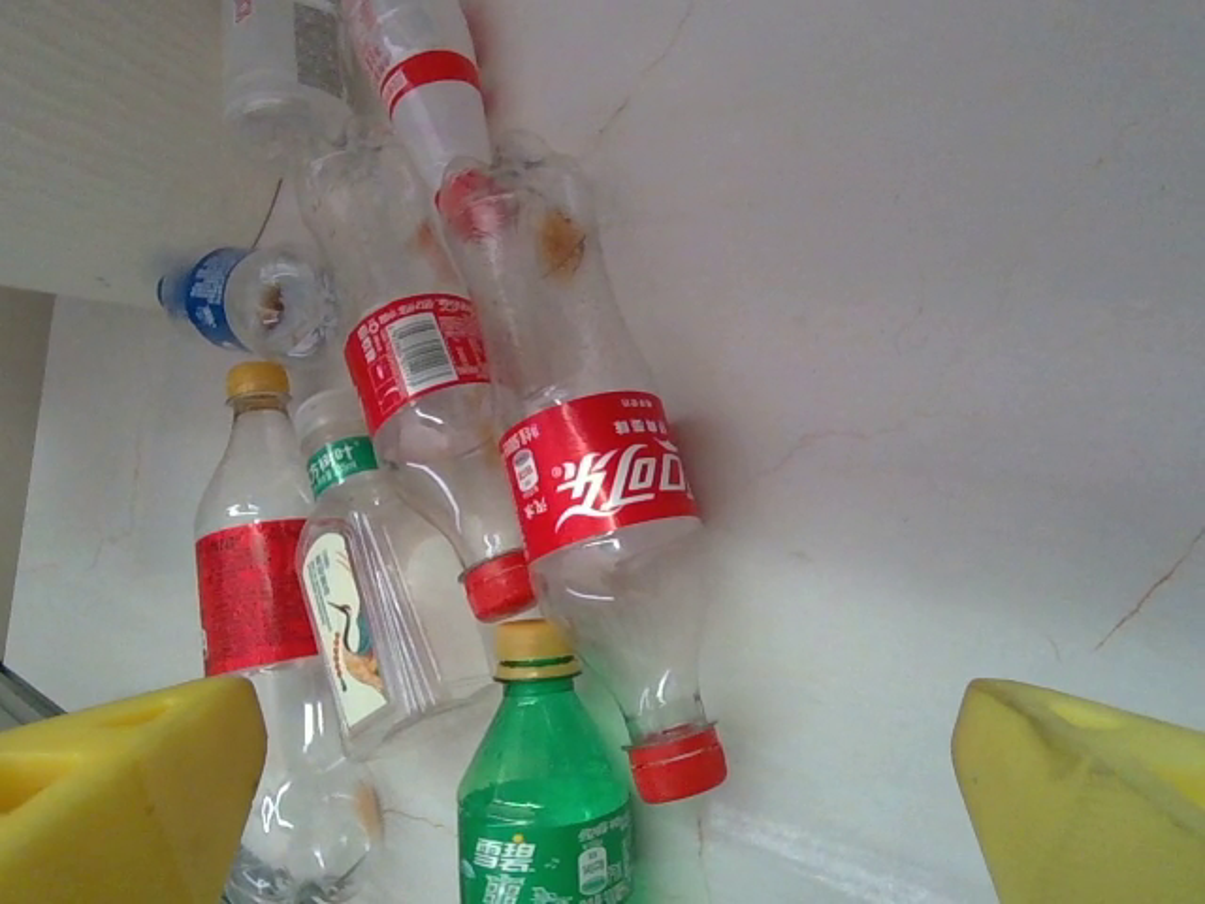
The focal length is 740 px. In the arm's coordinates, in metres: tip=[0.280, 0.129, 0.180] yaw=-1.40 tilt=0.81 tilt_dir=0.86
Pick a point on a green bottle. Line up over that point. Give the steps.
Green bottle: at (546, 805)
Spot straight below the gripper: (901, 614)
Error right in the picture: about -0.102 m
Error up in the picture: about -0.064 m
Picture right, in the arm's axes = (cos(yaw), sin(yaw)) = (cos(-1.40), sin(-1.40)) = (0.170, -0.985)
Picture up, in the arm's axes = (-sin(yaw), cos(yaw)) = (0.985, 0.170)
Move = error right * picture right + error up * picture up = -0.102 * (0.170, -0.985) + (-0.064) * (0.985, 0.170) = (-0.080, 0.090) m
Goal = tip + move = (0.280, 0.129) + (-0.080, 0.090) = (0.200, 0.219) m
Length of the move = sqrt((-0.080)^2 + 0.090^2) = 0.120 m
Already lined up (within 0.02 m)? 0.120 >= 0.02, so no
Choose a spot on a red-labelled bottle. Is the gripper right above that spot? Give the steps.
Red-labelled bottle: at (609, 513)
Spot straight below the gripper: (901, 614)
Error right in the picture: about -0.073 m
Error up in the picture: about 0.032 m
Picture right, in the arm's axes = (cos(yaw), sin(yaw)) = (cos(-1.40), sin(-1.40)) = (0.170, -0.985)
Picture up, in the arm's axes = (-sin(yaw), cos(yaw)) = (0.985, 0.170)
Move = error right * picture right + error up * picture up = -0.073 * (0.170, -0.985) + 0.032 * (0.985, 0.170) = (0.019, 0.077) m
Goal = tip + move = (0.280, 0.129) + (0.019, 0.077) = (0.299, 0.206) m
Length of the move = sqrt(0.019^2 + 0.077^2) = 0.079 m
Lined up (within 0.02 m)? 0.079 >= 0.02, so no
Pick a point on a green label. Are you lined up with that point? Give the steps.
Green label: at (513, 865)
Spot straight below the gripper: (901, 614)
Error right in the picture: about -0.109 m
Error up in the picture: about -0.081 m
Picture right, in the arm's axes = (cos(yaw), sin(yaw)) = (cos(-1.40), sin(-1.40)) = (0.170, -0.985)
Picture up, in the arm's axes = (-sin(yaw), cos(yaw)) = (0.985, 0.170)
Move = error right * picture right + error up * picture up = -0.109 * (0.170, -0.985) + (-0.081) * (0.985, 0.170) = (-0.098, 0.094) m
Goal = tip + move = (0.280, 0.129) + (-0.098, 0.094) = (0.182, 0.223) m
Length of the move = sqrt((-0.098)^2 + 0.094^2) = 0.136 m
Lined up (within 0.02 m)? 0.136 >= 0.02, so no
